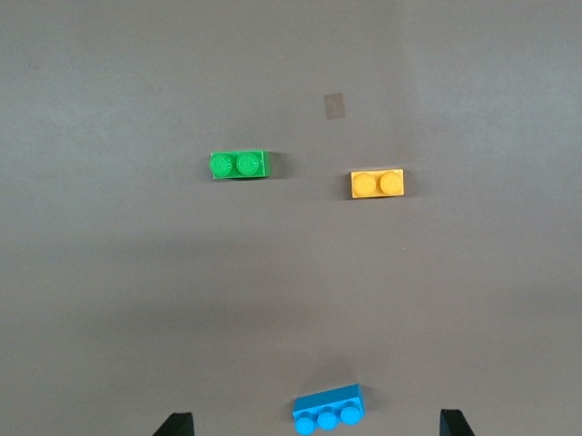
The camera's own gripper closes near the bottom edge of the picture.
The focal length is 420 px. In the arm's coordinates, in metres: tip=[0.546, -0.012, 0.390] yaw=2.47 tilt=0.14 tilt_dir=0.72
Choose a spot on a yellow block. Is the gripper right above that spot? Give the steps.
Yellow block: at (369, 182)
Going straight down, the gripper lands at: (344, 241)
Offset right in the picture: about 0.032 m
Offset up in the picture: about 0.078 m
Picture right, in the arm's axes = (cos(yaw), sin(yaw)) = (cos(2.47), sin(2.47)) = (-0.783, 0.622)
Picture up, in the arm's axes = (-sin(yaw), cos(yaw)) = (-0.622, -0.783)
Move = offset right * picture right + offset up * picture up = 0.032 * (-0.783, 0.622) + 0.078 * (-0.622, -0.783) = (-0.074, -0.041) m
New position = tip + move = (0.546, -0.012) + (-0.074, -0.041) = (0.472, -0.053) m
Length of the move = sqrt((-0.074)^2 + (-0.041)^2) = 0.085 m
Lined up (within 0.02 m)? 0.085 >= 0.02, so no
